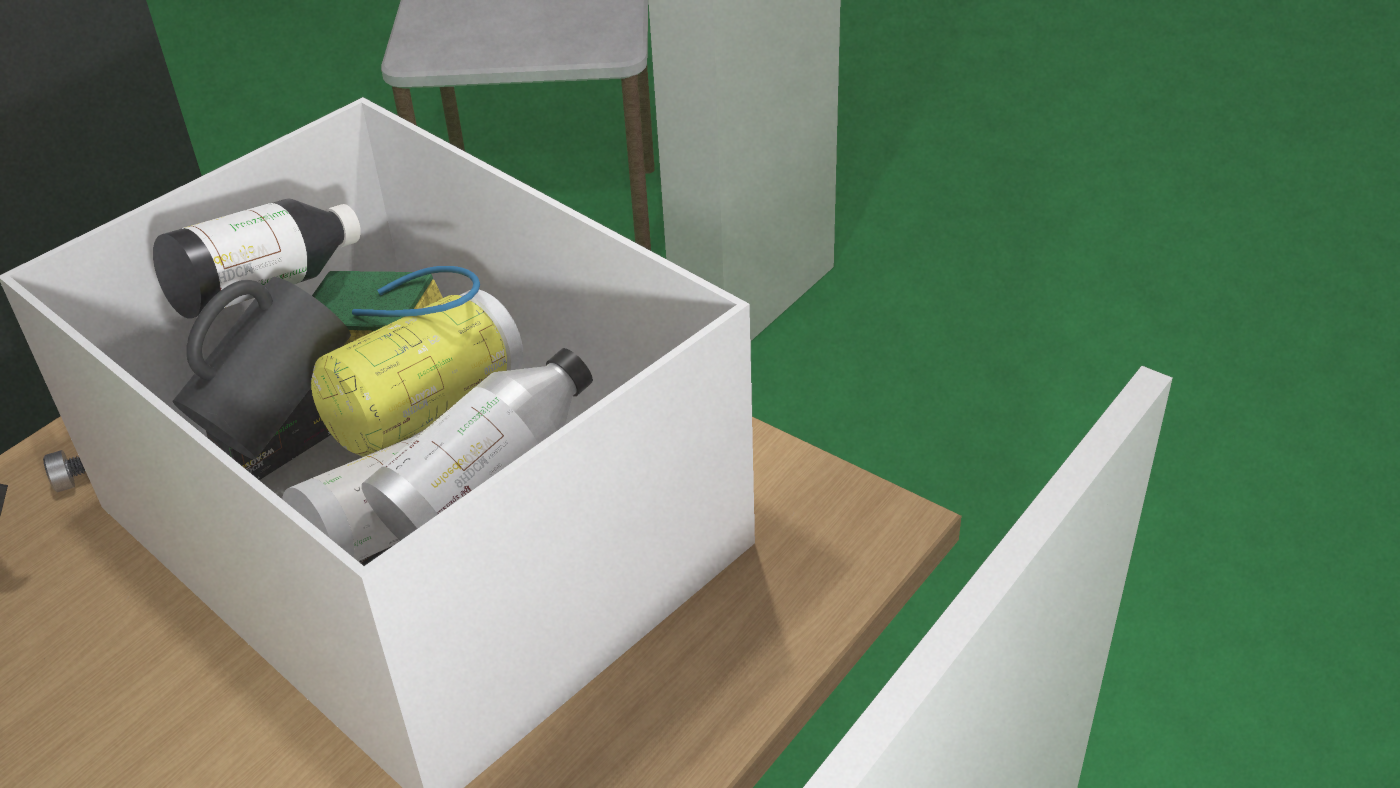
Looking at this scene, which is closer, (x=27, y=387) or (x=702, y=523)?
(x=702, y=523)

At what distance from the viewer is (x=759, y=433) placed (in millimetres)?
1138

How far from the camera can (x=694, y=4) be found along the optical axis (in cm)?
207.1

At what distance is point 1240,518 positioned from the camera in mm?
2177

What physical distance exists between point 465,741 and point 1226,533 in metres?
1.57

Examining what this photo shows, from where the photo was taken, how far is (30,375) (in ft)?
4.78

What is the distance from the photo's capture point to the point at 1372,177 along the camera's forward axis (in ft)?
9.30

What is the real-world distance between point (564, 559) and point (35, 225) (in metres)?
0.81

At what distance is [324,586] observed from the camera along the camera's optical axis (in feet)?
2.63

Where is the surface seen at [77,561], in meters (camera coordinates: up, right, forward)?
(-0.123, -0.458, 1.065)

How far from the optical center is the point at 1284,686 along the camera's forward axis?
1946 mm

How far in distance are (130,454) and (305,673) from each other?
7.39 inches

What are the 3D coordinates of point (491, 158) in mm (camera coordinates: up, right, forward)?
(491, -435, 3019)

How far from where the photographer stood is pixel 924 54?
3274 millimetres

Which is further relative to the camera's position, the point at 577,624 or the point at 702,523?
the point at 702,523

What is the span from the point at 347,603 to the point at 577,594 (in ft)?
0.54

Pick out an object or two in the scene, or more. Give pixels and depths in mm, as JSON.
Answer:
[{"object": "jar", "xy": [412, 372], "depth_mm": 957}, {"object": "bottle", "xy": [249, 250], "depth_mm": 998}]

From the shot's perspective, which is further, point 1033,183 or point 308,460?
point 1033,183
